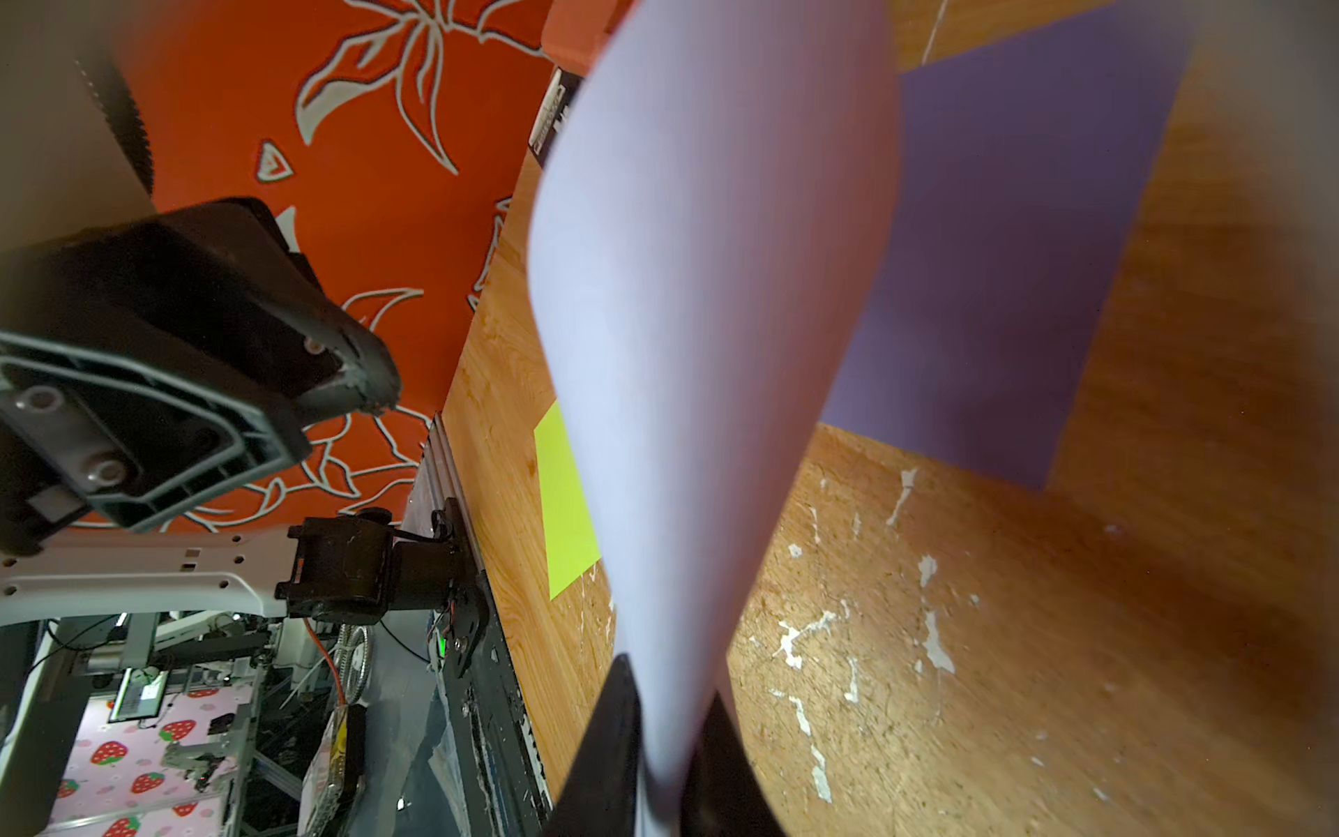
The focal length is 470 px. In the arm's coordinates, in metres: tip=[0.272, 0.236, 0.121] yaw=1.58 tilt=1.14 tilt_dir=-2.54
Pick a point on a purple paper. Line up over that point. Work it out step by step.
Purple paper: at (1034, 120)
Where the gripper would land: (905, 653)
Error right in the image ≈ 0.076 m
Error up in the image ≈ 0.159 m
Image right, in the arm's axes = (cos(yaw), sin(yaw)) = (cos(1.58), sin(1.58)) = (-0.009, 1.000)
Image up, in the arm's axes = (-sin(yaw), cos(yaw)) = (-1.000, -0.009)
Move = error right * image right + error up * image up = 0.076 * (-0.009, 1.000) + 0.159 * (-1.000, -0.009) = (-0.160, 0.075) m
Target = tip + move = (0.272, 0.236) + (-0.160, 0.075) = (0.112, 0.311) m
Length of the move = sqrt((-0.160)^2 + 0.075^2) = 0.177 m
Lined up before moving (within 0.02 m)? 0.177 >= 0.02, so no
